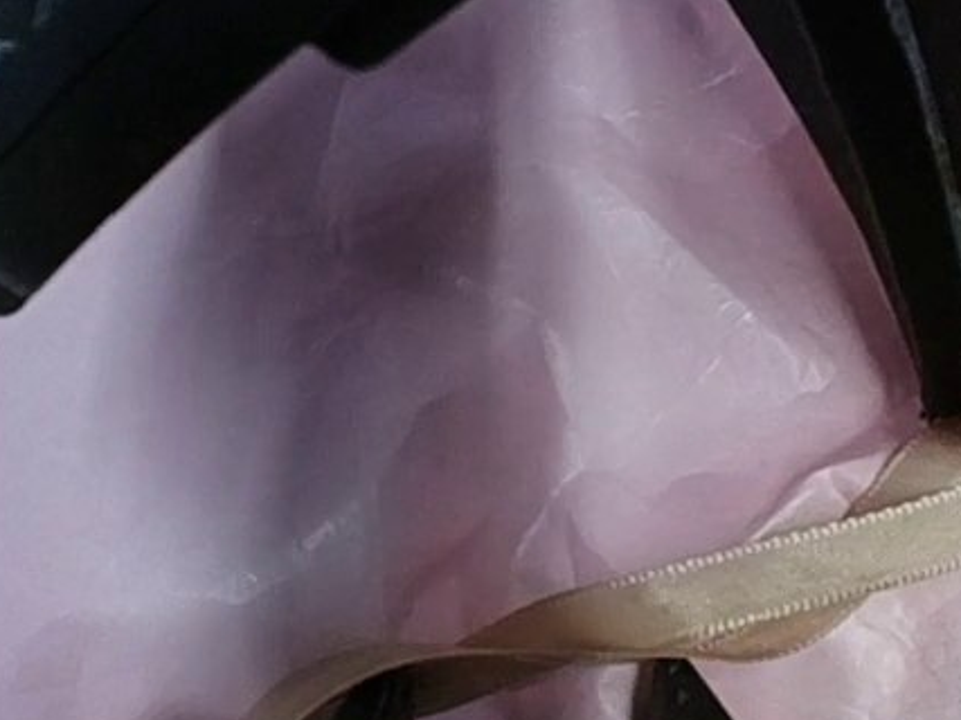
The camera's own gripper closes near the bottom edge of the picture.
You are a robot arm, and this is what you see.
**Question:** How far does the TCP still need to travel forward to reach the level of the pink paper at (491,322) in centimetres?
**Answer:** About 4.6 cm.

**Question:** Is the gripper more to the left than the tan ribbon is?
**Answer:** Yes.

**Question:** For alignment with the pink paper, what lateral step should the arm take in centimetres?
**Answer:** 0.6 cm to the left.

